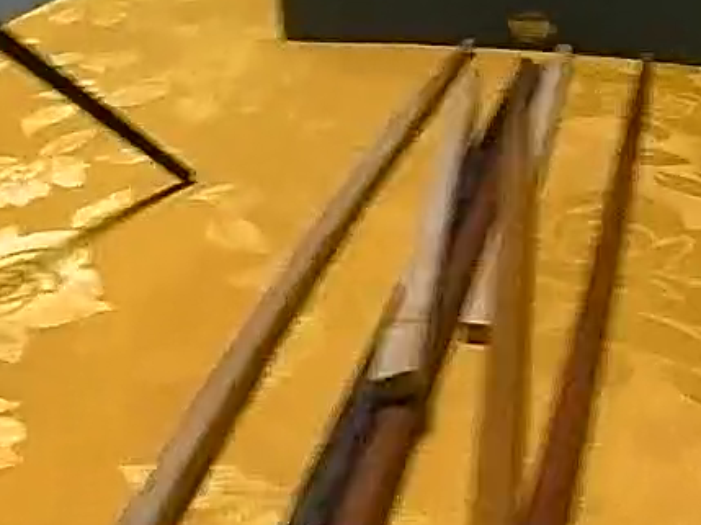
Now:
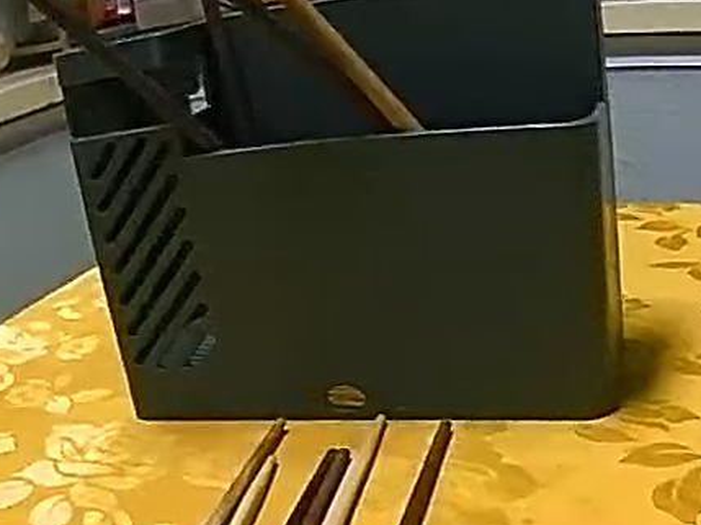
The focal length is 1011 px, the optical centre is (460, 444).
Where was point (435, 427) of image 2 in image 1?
[629, 62]
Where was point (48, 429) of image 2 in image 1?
[178, 47]
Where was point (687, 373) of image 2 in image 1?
out of view
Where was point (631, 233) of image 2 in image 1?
out of view
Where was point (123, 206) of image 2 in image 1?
out of view
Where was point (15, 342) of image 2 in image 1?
out of view
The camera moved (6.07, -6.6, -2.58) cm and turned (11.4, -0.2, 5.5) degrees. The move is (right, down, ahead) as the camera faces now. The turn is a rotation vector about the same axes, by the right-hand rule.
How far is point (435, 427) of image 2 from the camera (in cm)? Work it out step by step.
Match in image 1: (629, 62)
Lens distortion: too large to triangulate
Depth by eye ~ 38.8 cm
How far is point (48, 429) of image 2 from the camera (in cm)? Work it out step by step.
Match in image 1: (178, 47)
Lens distortion: too large to triangulate
Depth by eye ~ 43.0 cm
